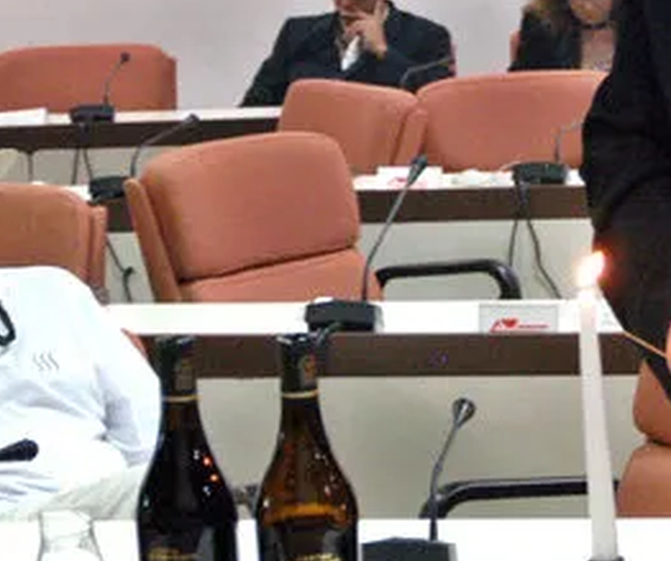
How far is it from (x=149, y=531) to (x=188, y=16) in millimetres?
8244

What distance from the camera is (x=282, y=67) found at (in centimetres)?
826

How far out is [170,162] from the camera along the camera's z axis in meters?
4.48

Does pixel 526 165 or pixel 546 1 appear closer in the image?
pixel 526 165

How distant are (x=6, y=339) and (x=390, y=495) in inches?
25.5

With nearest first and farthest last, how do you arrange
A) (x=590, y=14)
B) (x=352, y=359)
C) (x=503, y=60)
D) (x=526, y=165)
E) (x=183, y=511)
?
(x=183, y=511) < (x=352, y=359) < (x=526, y=165) < (x=590, y=14) < (x=503, y=60)

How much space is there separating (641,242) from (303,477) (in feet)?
1.09

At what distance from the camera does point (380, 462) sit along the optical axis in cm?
340

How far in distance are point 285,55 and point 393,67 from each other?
471 millimetres

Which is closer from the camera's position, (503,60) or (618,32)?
(618,32)

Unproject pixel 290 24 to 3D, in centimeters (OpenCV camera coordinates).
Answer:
(-17, -98, 828)

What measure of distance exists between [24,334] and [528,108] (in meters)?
2.94

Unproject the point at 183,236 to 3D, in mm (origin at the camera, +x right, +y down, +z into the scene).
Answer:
(-311, -90, 4469)

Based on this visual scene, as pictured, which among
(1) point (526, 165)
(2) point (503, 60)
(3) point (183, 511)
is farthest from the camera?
(2) point (503, 60)

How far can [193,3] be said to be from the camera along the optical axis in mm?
9666

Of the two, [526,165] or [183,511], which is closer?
[183,511]

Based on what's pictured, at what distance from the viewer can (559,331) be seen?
3.31 m

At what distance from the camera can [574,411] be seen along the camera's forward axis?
3.31m

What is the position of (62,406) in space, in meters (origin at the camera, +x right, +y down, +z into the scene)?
(-0.42, 0.19, 3.39)

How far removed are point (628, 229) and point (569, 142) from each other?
4.32 metres

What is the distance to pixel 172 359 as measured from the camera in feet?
5.13

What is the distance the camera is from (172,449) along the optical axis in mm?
1578

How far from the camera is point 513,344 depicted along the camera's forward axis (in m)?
3.28
